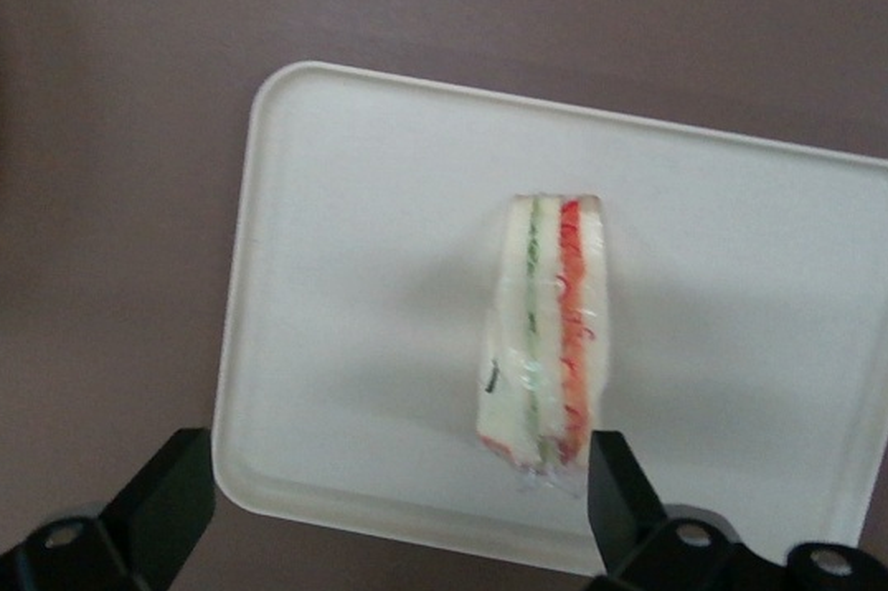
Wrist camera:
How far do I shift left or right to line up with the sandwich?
right by 2.3 in
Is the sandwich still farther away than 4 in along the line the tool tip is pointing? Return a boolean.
true
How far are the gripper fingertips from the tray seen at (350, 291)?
8.2 in
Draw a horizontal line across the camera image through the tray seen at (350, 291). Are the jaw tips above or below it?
below
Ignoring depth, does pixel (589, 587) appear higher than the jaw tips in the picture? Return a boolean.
false
